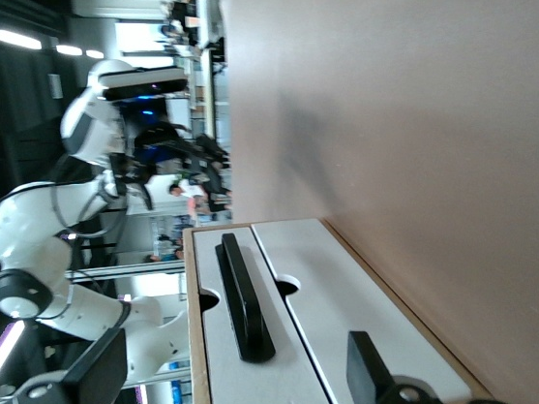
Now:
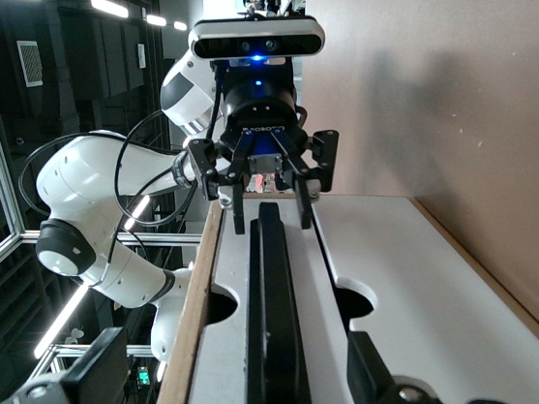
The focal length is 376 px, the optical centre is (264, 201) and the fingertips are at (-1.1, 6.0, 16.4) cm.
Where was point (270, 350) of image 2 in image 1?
[248, 309]
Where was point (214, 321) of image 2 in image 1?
[207, 308]
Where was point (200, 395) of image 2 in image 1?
[211, 343]
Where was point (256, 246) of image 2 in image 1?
[225, 261]
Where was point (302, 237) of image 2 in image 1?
[251, 253]
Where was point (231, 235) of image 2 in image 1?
[204, 257]
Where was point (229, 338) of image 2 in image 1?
[219, 315]
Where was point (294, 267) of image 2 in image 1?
[249, 272]
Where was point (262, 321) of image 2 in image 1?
[240, 298]
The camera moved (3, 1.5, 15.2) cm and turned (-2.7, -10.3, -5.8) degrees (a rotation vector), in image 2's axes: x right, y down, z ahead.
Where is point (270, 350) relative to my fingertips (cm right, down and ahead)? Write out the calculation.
Same point in image 1: (248, 309)
Lens distortion: small
With the camera's turn undone = (248, 309) rotated by (2.7, 10.3, 5.8) degrees = (306, 292)
Disparity in y = 292 - 350 = -58 px
Pixels from centre = 292 - 201 = 91 px
Depth = (focal length × move down - pixels from centre × move ahead) / disparity = (376 × 1.5 - 91 × 15.2) / (-58) = (564 - 1383.2) / (-58) = -819.2 / (-58) = 14.1 cm
Right of the camera = (x - centre x) × depth / focal length = (270 - 264) × 14.1 / 376 = 0.2 cm
Down from the camera = (y - centre y) × depth / focal length = (350 - 201) × 14.1 / 376 = 5.6 cm
Offset = (right, down, depth) - fingertips = (0.2, 5.6, 14.1) - (-1.1, 6.0, 16.4) = (1.3, -0.4, -2.3) cm
Between the fingers? yes
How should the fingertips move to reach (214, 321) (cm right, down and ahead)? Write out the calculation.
Same point in image 1: (207, 308)
Lens distortion: small
With the camera's turn undone = (207, 308) rotated by (2.7, 10.3, 5.8) degrees = (266, 285)
Disparity in x = 266 - 214 = 52 px
Pixels from centre = 266 - 264 = 2 px
Depth = (focal length × move right - pixels from centre × move ahead) / disparity = (376 × 3 - 2 × 15.2) / 52 = (1128 - 30.4) / 52 = 1097.6 / 52 = 21.1 cm
Right of the camera = (x - centre x) × depth / focal length = (214 - 264) × 21.1 / 376 = -2.8 cm
Down from the camera = (y - centre y) × depth / focal length = (321 - 201) × 21.1 / 376 = 6.7 cm
Offset = (right, down, depth) - fingertips = (-2.8, 6.7, 21.1) - (-1.1, 6.0, 16.4) = (-1.7, 0.7, 4.7) cm
Between the fingers? no
